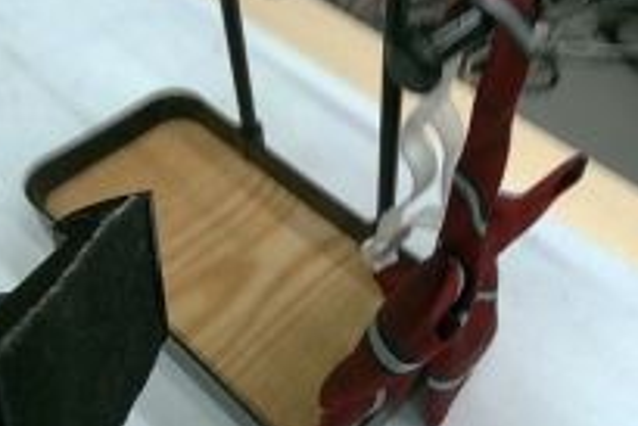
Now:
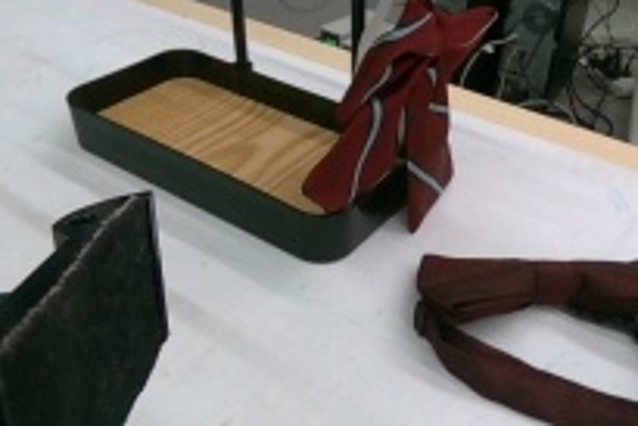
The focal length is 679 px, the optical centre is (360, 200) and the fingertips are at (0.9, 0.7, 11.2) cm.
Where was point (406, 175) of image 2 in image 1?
[427, 387]
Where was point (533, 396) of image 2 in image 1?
out of view
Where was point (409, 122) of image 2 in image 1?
[435, 340]
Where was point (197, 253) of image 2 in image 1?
out of view
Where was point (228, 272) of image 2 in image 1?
out of view
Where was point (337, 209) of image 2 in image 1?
out of view
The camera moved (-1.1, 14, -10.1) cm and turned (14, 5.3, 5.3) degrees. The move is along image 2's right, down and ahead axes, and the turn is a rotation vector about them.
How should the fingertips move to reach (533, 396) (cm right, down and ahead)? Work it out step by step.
Same point in image 1: out of view, so can't triangulate
Depth by eye ≈ 25.8 cm
Right of the camera = (x − centre x) × depth / focal length = (533 − 360) × 25.8 / 679 = 6.6 cm
Down from the camera = (y − centre y) × depth / focal length = (396 − 200) × 25.8 / 679 = 7.4 cm
Offset = (right, down, depth) − fingertips = (6.6, 7.4, 25.8) − (0.9, 0.7, 11.2) = (5.7, 6.7, 14.6) cm
Between the fingers? no
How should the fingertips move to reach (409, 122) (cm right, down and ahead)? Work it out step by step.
Same point in image 1: (435, 340)
Lens distortion: small
Corrected for the turn = (435, 340) rotated by (-14, -5.3, -5.3) degrees = (397, 519)
Parallax in y = 519 − 122 = 397 px
Pixels from centre = 519 − 200 = 319 px
Depth = (focal length × move down − pixels from centre × move ahead) / parallax = (679 × 14 − 319 × (-10.1)) / 397 = (9506 − (-3221.9)) / 397 = 12727.9 / 397 = 32.1 cm
Right of the camera = (x − centre x) × depth / focal length = (409 − 360) × 32.1 / 679 = 2.3 cm
Down from the camera = (y − centre y) × depth / focal length = (122 − 200) × 32.1 / 679 = -3.7 cm
Offset = (right, down, depth) − fingertips = (2.3, -3.7, 32.1) − (0.9, 0.7, 11.2) = (1.4, -4.4, 20.9) cm
Between the fingers? no
